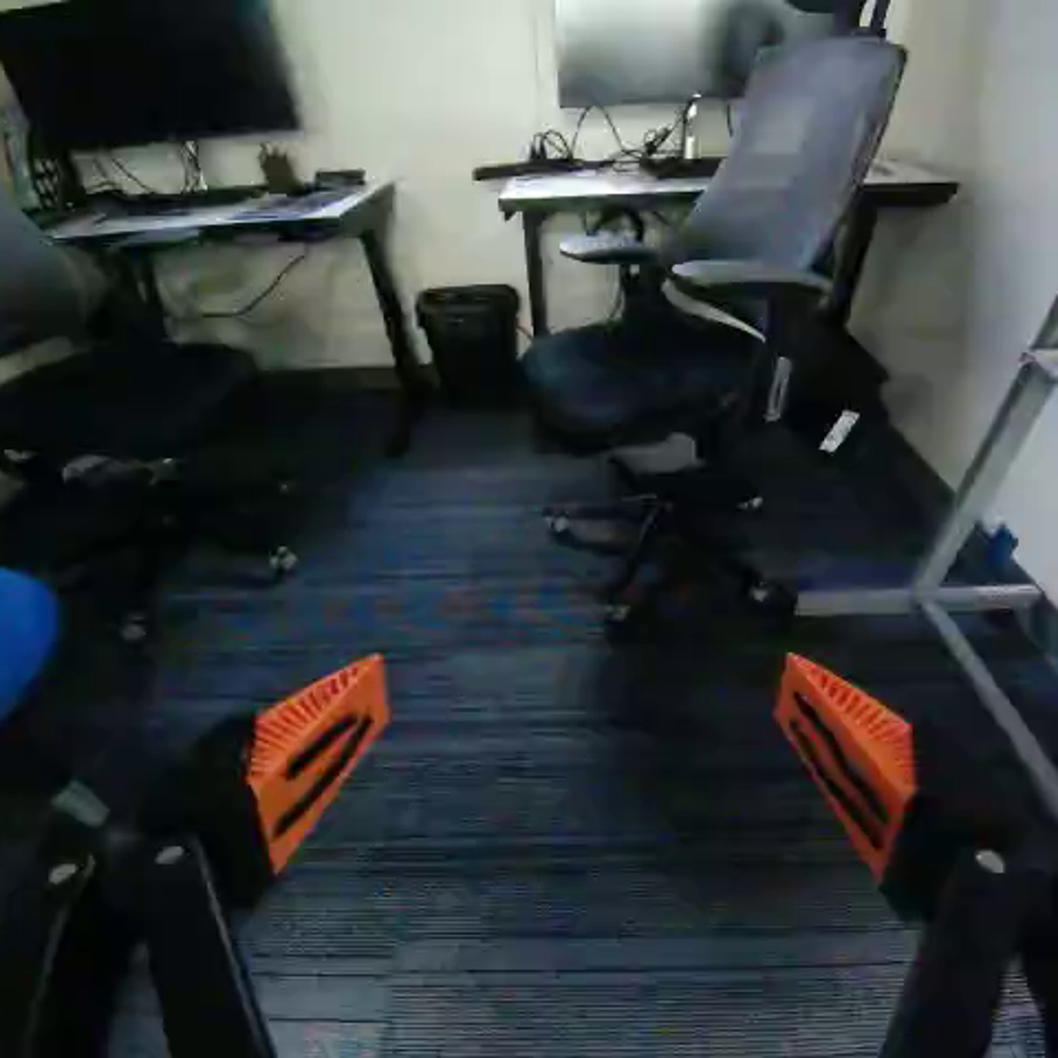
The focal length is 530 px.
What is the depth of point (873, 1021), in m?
0.733
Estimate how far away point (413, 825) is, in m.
0.964
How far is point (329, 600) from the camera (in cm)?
139.1
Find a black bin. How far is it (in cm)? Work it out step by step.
Position in the image: (470, 344)
Edges: (467, 287), (467, 408)
Span in pixels = 408 - 287 = 121 px
Actual span ~ 44.9 cm
Depth = focal length * actual span / span in pixels = 530 * 44.9 / 121 = 196.7 cm
